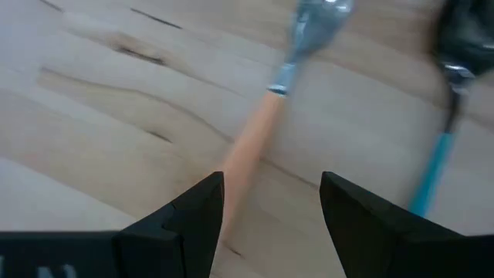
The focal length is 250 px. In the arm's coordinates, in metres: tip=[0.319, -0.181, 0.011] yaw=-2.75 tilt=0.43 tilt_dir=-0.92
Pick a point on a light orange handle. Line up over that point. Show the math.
Light orange handle: at (255, 131)
Going straight down, the gripper lands at: (275, 180)
Offset right in the image ≈ -0.010 m
Offset up in the image ≈ 0.025 m
Image right, in the arm's axes = (cos(yaw), sin(yaw)) = (cos(-2.75), sin(-2.75)) = (-0.924, -0.382)
Image up, in the arm's axes = (-sin(yaw), cos(yaw)) = (0.382, -0.924)
Move = offset right × image right + offset up × image up = -0.010 × (-0.924, -0.382) + 0.025 × (0.382, -0.924) = (0.019, -0.019) m
New position = tip + move = (0.319, -0.181) + (0.019, -0.019) = (0.338, -0.200) m
Length of the move = √(0.019² + (-0.019)²) = 0.027 m
Lined up to begin with (within 0.02 m)? 0.027 ≥ 0.02, so no
